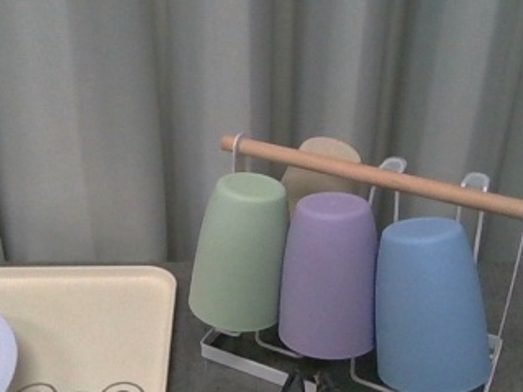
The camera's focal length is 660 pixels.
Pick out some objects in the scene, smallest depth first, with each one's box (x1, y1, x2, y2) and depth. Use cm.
- purple cup: [279, 192, 377, 359]; 44.8 cm
- green cup: [189, 172, 289, 333]; 49.0 cm

